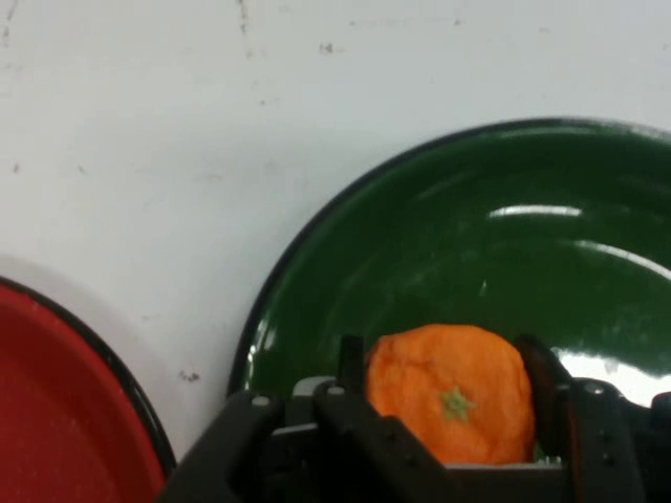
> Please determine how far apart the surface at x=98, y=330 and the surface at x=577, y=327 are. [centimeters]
approx. 17.7cm
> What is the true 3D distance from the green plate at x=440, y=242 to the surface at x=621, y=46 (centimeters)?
approx. 12.5cm
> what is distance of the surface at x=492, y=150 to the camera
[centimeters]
approx. 23.1cm
